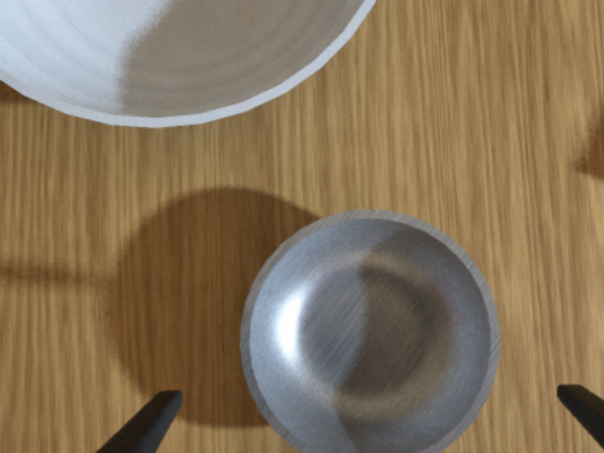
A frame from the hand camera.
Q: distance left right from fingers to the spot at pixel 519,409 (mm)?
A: right: 58 millimetres
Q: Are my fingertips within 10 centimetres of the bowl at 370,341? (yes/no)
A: yes
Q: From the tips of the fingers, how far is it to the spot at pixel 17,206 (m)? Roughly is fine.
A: 0.14 metres
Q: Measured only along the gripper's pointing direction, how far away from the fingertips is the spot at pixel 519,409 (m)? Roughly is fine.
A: 0.05 metres
